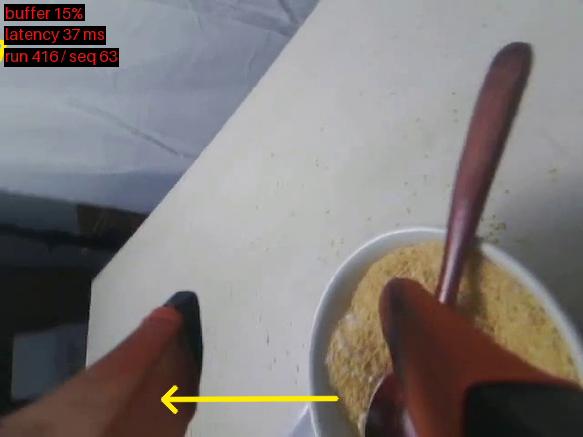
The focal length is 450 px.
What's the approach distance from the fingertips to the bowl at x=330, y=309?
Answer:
3.1 inches
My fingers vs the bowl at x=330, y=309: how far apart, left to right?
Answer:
0.7 inches right
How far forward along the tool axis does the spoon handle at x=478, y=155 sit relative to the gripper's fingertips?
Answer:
1.8 inches
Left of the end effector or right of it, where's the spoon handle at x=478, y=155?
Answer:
right
